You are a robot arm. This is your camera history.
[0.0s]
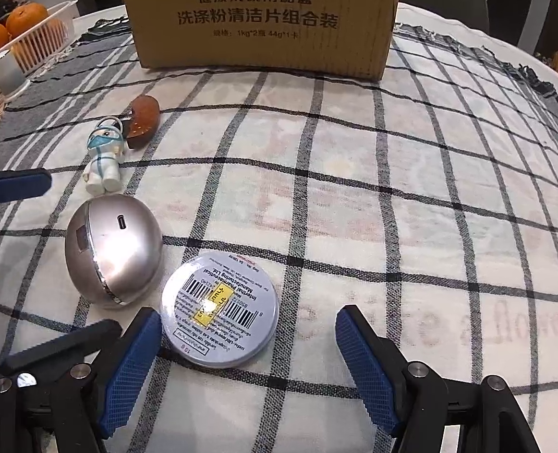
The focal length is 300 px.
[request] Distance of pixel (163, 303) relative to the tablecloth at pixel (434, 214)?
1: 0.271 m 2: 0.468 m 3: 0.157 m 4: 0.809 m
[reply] 3
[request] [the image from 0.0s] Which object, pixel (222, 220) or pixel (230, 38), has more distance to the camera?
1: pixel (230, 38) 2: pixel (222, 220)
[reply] 1
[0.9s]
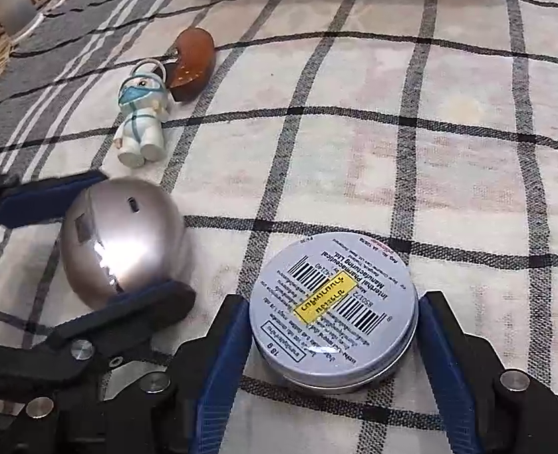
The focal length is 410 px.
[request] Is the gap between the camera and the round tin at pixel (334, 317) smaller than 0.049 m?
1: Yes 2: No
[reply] 2
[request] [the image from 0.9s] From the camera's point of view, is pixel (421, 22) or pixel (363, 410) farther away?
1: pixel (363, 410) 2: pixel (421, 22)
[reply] 2
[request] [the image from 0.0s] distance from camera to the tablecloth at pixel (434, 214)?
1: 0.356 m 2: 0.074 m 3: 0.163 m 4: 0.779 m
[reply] 3
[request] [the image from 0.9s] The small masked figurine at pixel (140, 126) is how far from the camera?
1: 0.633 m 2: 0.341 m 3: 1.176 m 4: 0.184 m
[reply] 4
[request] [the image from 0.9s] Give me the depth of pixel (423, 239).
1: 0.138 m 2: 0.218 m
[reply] 1
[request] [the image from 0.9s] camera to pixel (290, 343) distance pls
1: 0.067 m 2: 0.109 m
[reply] 2
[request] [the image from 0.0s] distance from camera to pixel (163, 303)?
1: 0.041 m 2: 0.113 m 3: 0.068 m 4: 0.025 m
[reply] 2
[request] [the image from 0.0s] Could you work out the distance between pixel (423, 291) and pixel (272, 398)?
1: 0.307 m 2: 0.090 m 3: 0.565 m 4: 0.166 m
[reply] 2
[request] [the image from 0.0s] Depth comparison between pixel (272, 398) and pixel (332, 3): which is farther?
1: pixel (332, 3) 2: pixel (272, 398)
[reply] 1
